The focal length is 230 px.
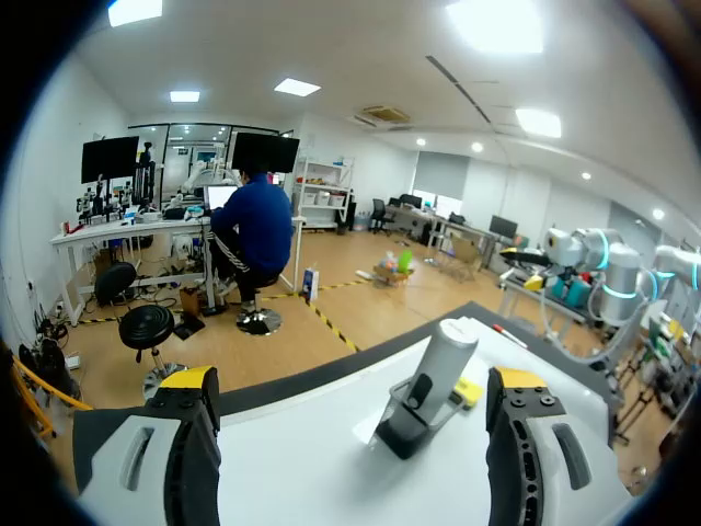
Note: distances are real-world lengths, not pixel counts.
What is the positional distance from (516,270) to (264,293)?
7.189ft

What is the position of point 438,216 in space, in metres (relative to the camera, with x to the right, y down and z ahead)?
(1.949, -1.302, 5.150)

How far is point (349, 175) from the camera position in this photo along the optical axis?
4.857 m

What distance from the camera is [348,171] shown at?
489.4 cm

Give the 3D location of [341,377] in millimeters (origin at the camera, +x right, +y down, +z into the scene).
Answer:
(-27, 189, 382)

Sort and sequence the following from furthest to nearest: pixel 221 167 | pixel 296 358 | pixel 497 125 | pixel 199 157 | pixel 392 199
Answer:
1. pixel 392 199
2. pixel 199 157
3. pixel 497 125
4. pixel 221 167
5. pixel 296 358

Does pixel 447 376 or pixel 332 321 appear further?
pixel 332 321

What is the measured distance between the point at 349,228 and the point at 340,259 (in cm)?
215.6

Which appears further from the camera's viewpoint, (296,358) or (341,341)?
(341,341)

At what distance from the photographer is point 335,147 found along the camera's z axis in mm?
4537

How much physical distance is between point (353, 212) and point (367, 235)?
632 millimetres

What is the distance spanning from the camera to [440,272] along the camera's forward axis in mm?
3770

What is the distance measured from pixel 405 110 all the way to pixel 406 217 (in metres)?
2.838

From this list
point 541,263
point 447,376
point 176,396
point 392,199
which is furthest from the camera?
point 392,199

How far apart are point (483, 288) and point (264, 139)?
3.670 meters

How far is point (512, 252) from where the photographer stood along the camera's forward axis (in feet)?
1.612

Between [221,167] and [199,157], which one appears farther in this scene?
[199,157]

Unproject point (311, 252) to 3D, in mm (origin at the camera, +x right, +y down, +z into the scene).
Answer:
(-684, -288, 3509)

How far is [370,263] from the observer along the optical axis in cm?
347.4

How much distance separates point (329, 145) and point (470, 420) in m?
5.167

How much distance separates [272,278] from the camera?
147.1 cm

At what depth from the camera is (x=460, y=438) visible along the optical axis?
26.9cm

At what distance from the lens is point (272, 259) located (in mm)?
1385
